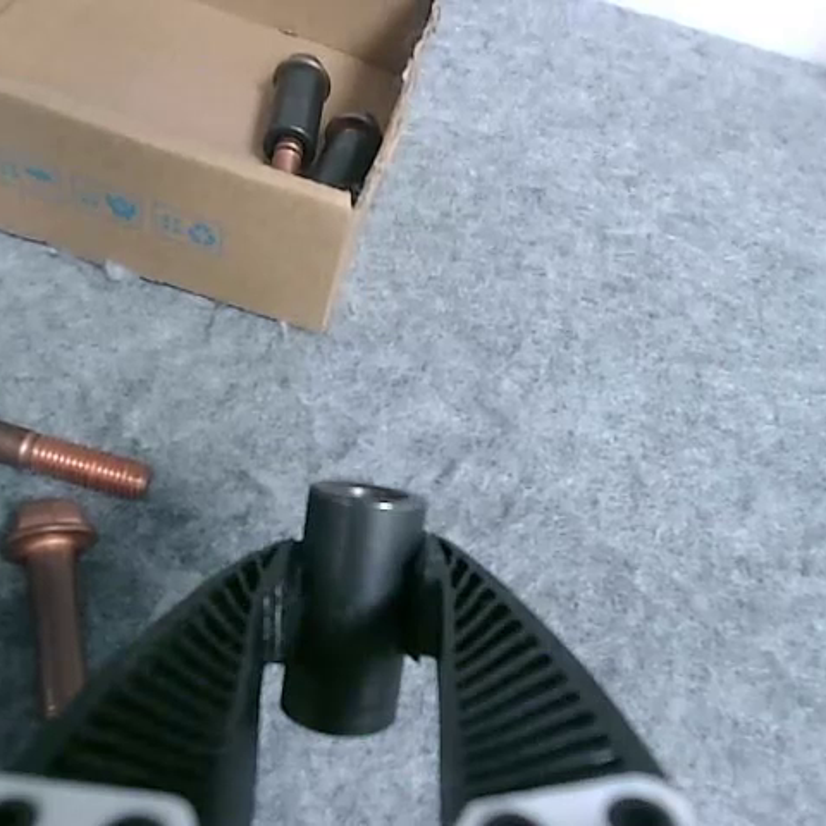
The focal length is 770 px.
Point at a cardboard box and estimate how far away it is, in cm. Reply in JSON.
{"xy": [92, 128], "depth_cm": 19.0}
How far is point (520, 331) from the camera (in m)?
0.252
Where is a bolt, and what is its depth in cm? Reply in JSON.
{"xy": [50, 532], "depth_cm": 17.0}
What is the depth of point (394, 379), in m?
0.230
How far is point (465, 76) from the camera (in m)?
0.329
